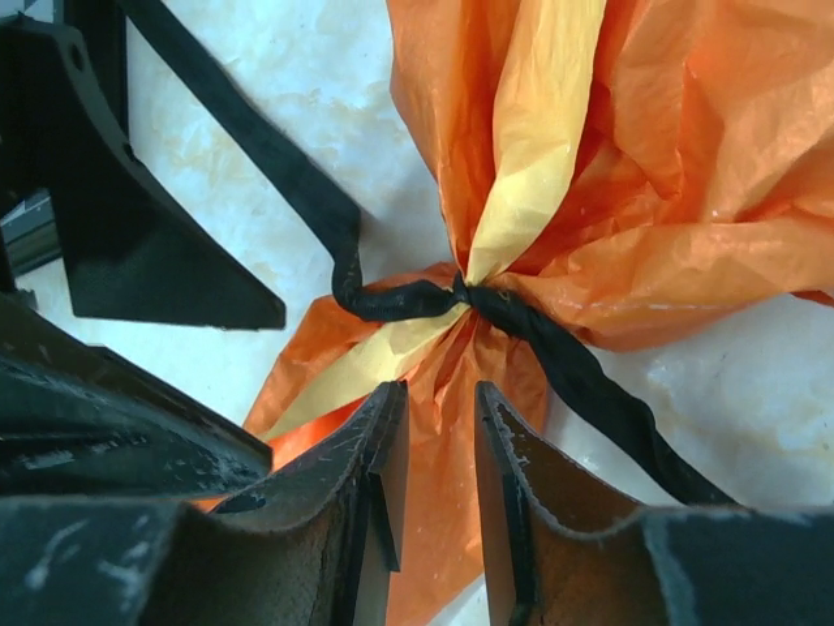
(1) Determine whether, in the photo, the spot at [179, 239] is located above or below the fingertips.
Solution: above
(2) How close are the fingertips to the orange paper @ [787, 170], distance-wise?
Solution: 9.4 centimeters
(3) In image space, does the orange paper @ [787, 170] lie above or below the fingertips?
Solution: above
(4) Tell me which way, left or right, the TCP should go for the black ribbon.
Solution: right
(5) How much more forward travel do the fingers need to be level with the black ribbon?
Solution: 0.8 centimeters
